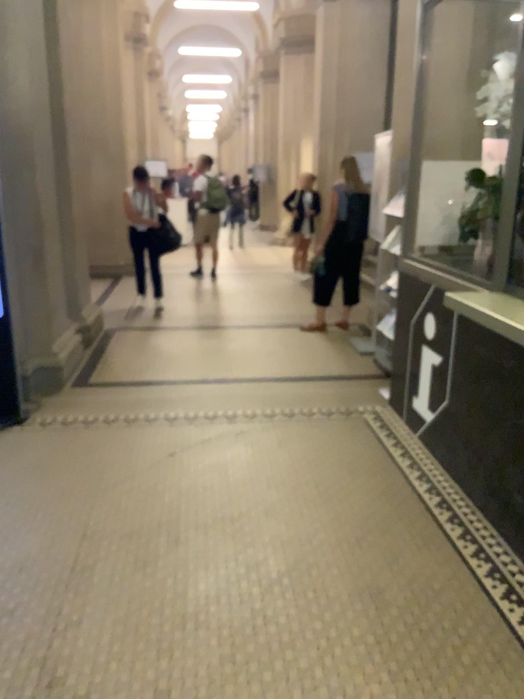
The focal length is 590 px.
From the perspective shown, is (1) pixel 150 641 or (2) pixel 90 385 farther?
(2) pixel 90 385

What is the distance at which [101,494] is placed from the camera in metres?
2.82

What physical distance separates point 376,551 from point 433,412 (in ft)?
3.53

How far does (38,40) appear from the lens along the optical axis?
3.92 meters

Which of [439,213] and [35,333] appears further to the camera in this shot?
[35,333]

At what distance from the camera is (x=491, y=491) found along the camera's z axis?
2621mm

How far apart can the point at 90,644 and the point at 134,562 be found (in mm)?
422

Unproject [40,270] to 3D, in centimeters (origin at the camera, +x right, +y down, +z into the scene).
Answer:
(-153, -50, 412)

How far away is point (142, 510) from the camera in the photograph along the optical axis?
268 centimetres

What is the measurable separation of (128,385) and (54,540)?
194 centimetres

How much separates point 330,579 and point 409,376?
177 centimetres

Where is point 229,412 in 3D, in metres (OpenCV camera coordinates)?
(-0.21, 0.46, 3.84)

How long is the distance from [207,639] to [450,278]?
2.02 metres

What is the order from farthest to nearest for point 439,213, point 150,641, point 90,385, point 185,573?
point 90,385 → point 439,213 → point 185,573 → point 150,641

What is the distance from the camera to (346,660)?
1864mm

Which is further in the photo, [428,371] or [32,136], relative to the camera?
[32,136]

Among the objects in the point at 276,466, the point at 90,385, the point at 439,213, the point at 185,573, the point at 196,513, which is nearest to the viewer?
the point at 185,573

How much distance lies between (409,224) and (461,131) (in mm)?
753

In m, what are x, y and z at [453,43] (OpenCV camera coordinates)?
(1.41, -2.19, 4.34)

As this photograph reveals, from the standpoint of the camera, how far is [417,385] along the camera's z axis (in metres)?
3.51

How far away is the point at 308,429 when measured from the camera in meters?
3.63

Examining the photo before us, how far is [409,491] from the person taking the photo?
287 centimetres

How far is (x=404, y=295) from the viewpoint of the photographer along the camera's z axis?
375cm
